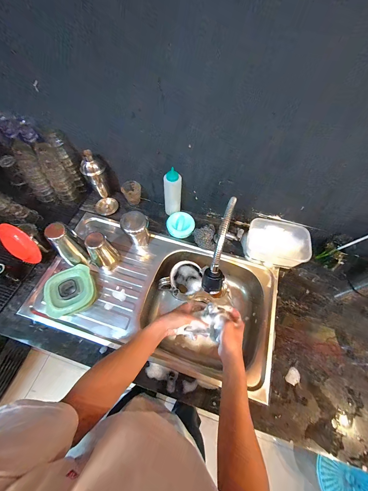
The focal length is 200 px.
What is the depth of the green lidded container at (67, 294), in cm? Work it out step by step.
Edges: (43, 302), (95, 279)
Real span ≈ 17.2 cm
Span in pixels = √((95 - 43)² + (302 - 279)²) = 57 px
Distance from the camera = focal length · real span / span in pixels = 200 · 17.2 / 57 = 60.4 cm
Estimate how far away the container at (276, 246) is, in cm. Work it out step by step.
Edges: (241, 239), (312, 250)
Real span ≈ 25.2 cm
Span in pixels = √((312 - 241)² + (250 - 239)²) = 72 px
Distance from the camera = focal length · real span / span in pixels = 200 · 25.2 / 72 = 70.0 cm
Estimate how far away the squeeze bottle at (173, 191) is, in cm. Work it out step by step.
Edges: (171, 167), (174, 213)
Real span ≈ 16.3 cm
Span in pixels = √((174 - 171)² + (213 - 167)²) = 46 px
Distance from the camera = focal length · real span / span in pixels = 200 · 16.3 / 46 = 70.9 cm
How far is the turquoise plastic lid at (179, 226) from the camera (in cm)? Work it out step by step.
Edges: (166, 225), (195, 225)
Real span ≈ 11.0 cm
Span in pixels = 195 - 166 = 29 px
Distance from the camera = focal length · real span / span in pixels = 200 · 11.0 / 29 = 75.9 cm
